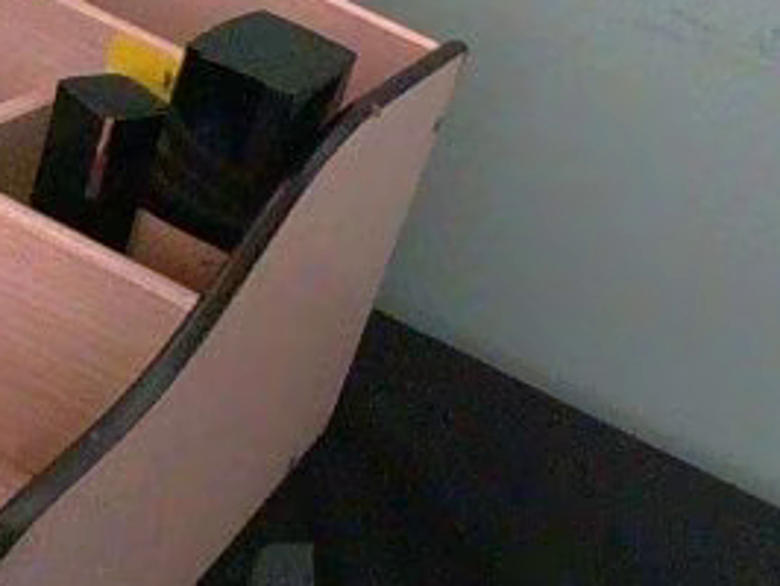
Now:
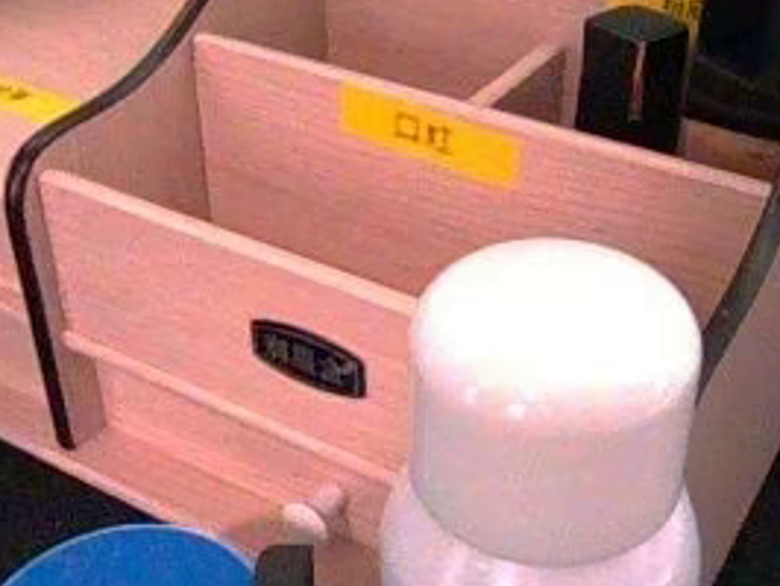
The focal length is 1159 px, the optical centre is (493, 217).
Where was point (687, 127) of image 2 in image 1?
[142, 217]
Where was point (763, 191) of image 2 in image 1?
[188, 305]
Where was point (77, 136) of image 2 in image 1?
out of view
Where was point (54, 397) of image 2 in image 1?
out of view
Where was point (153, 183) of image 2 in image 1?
out of view
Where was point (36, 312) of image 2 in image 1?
out of view
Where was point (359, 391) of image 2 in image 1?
out of view
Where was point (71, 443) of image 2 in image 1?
out of view
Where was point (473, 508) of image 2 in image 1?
out of view
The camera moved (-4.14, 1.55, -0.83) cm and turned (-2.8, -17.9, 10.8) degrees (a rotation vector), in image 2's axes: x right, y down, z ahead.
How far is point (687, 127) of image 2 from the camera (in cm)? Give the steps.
In image 1: (142, 217)
Lens distortion: small
Corrected for the turn = (142, 217) rotated by (2.8, 17.9, -10.8) degrees = (513, 191)
Disparity in x = 513 - 687 = -174 px
Pixels from centre = 513 - 493 = 20 px
Depth = (focal length * move right - pixels from centre * move ahead) / disparity = (1159 * (-4.14) - 20 * (-0.83)) / (-174) = (-4798.26 - (-16.6)) / (-174) = -4781.66 / (-174) = 27.5 cm
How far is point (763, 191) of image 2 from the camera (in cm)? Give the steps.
In image 1: (188, 305)
Lens distortion: small
Corrected for the turn = (188, 305) rotated by (2.8, 17.9, -10.8) degrees = (571, 266)
Disparity in x = 571 - 763 = -192 px
Pixels from centre = 571 - 493 = 78 px
Depth = (focal length * move right - pixels from centre * move ahead) / disparity = (1159 * (-4.14) - 78 * (-0.83)) / (-192) = (-4798.26 - (-64.74)) / (-192) = -4733.52 / (-192) = 24.7 cm
